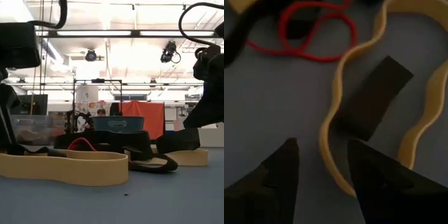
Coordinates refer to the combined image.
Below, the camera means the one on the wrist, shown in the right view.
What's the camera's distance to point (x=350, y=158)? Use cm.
Looks like 10.3 cm.

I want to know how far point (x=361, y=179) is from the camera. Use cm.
Roughly 8.9 cm from the viewpoint.

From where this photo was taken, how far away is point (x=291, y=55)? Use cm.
Roughly 12.9 cm.

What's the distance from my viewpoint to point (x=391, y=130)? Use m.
Its depth is about 0.140 m.

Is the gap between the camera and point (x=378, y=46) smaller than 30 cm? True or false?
True

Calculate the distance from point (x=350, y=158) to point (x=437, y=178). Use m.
Roughly 0.074 m.

